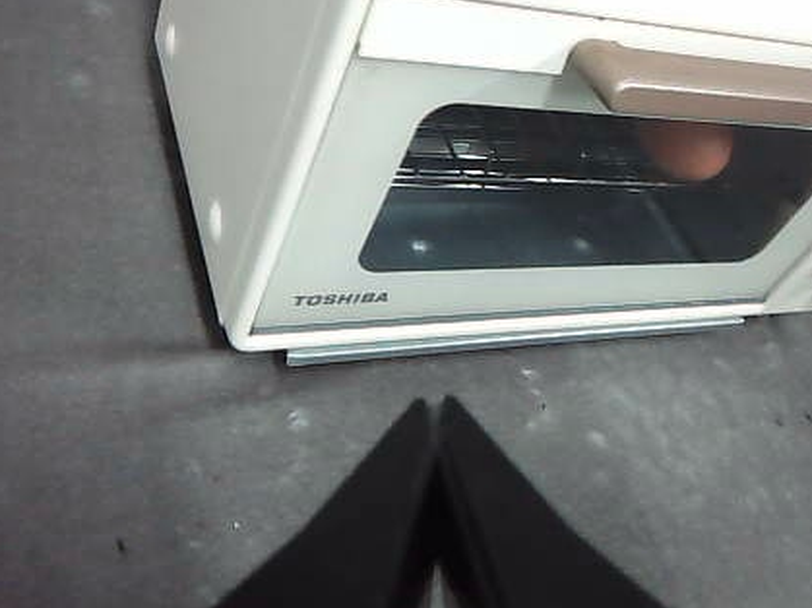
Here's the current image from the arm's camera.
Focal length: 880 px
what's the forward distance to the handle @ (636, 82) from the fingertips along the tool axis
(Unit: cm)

16.7 centimeters

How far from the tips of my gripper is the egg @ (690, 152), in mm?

318 millimeters

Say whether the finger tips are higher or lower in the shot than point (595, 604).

higher

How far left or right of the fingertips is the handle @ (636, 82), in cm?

right 6.1 centimeters

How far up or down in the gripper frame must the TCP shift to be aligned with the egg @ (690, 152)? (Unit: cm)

down 4.8 centimeters

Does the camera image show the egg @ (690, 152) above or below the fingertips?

above

